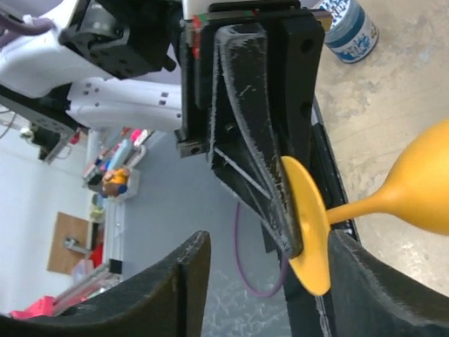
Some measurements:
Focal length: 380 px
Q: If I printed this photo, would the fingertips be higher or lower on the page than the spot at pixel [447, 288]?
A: higher
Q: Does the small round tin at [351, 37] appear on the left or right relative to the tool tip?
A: right
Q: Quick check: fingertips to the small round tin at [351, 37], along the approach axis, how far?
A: approx. 378 millimetres
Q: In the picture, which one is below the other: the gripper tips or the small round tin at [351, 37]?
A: the gripper tips
